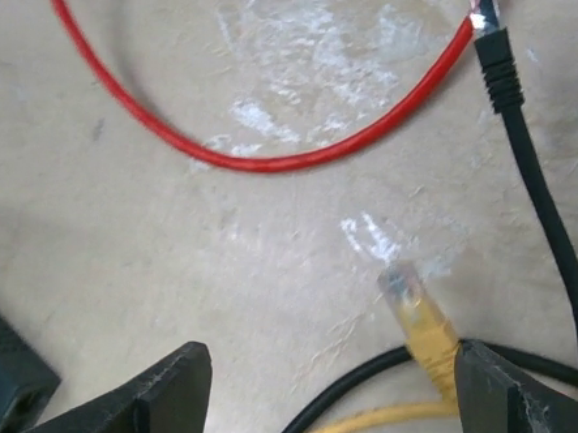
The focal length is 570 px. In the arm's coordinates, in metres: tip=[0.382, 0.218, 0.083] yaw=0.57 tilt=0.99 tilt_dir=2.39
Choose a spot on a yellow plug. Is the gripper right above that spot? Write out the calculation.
Yellow plug: pixel (429, 331)
Spot straight below the gripper: (394, 387)
Error right in the image: about 0.021 m
Error up in the image: about 0.018 m
Image right, in the arm's axes = (cos(yaw), sin(yaw)) = (cos(0.57), sin(0.57)) = (0.842, 0.540)
Image up, in the arm's axes = (-sin(yaw), cos(yaw)) = (-0.540, 0.842)
Move = error right * image right + error up * image up = 0.021 * (0.842, 0.540) + 0.018 * (-0.540, 0.842) = (0.008, 0.026) m
New position = tip + move = (0.382, 0.218) + (0.008, 0.026) = (0.390, 0.244) m
Distance to move = sqrt(0.008^2 + 0.026^2) = 0.027 m
Lined up (within 0.02 m)? 0.027 >= 0.02, so no
